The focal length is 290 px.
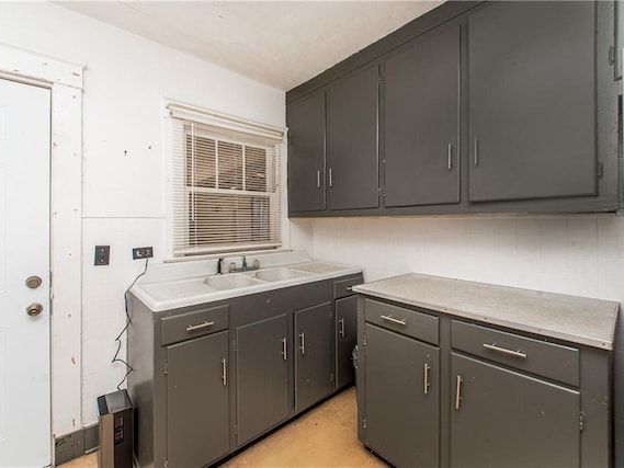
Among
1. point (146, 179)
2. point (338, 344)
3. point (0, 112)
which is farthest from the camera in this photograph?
point (338, 344)

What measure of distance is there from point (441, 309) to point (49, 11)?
2.63m

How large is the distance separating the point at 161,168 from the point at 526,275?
7.93 ft

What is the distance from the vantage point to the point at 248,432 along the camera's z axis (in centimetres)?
176

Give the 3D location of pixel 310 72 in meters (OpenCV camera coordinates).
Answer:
(-0.02, -1.33, 2.44)

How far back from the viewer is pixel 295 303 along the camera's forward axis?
6.66 feet

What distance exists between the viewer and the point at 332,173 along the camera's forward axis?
2.36 metres

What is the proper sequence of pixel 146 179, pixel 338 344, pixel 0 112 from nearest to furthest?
pixel 0 112 → pixel 146 179 → pixel 338 344

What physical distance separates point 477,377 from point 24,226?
94.3 inches

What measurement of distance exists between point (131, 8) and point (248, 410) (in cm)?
245

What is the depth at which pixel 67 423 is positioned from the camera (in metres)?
1.65

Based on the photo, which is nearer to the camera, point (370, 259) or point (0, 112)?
point (0, 112)

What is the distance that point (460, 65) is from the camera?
1.63 meters

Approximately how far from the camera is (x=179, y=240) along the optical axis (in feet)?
6.88

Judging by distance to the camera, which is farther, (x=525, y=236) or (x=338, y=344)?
(x=338, y=344)

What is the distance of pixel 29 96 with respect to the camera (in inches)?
60.2

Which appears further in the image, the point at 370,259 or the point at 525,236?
the point at 370,259

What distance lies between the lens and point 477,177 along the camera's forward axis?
158 cm

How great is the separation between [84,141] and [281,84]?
5.36ft

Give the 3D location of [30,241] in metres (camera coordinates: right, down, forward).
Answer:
(-1.55, 0.04, 1.54)

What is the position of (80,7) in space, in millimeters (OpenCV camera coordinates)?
(-1325, -1297, 1624)

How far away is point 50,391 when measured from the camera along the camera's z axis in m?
1.60

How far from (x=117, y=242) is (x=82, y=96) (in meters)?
0.89
